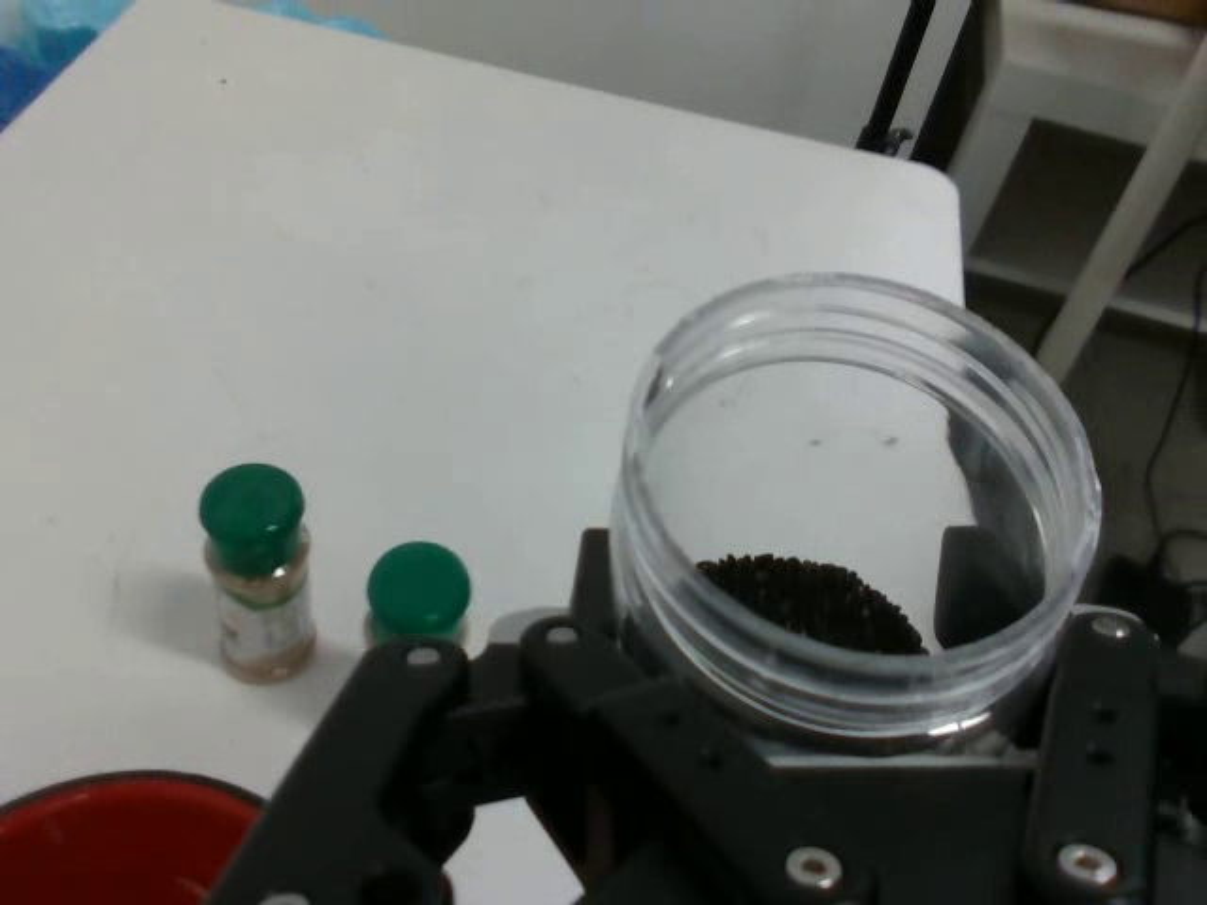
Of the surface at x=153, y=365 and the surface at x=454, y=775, the surface at x=153, y=365 is lower.
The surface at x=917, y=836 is 13.3 inches above the work surface.
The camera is 17.2 inches above the work surface.
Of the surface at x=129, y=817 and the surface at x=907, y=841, the surface at x=907, y=841 is higher.
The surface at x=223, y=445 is 0.0 inches above the work surface.
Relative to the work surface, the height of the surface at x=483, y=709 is 12.4 inches.
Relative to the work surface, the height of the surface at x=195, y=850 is 1.6 inches.
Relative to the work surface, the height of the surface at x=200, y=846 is 1.7 inches.
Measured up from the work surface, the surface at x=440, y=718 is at 12.4 inches.
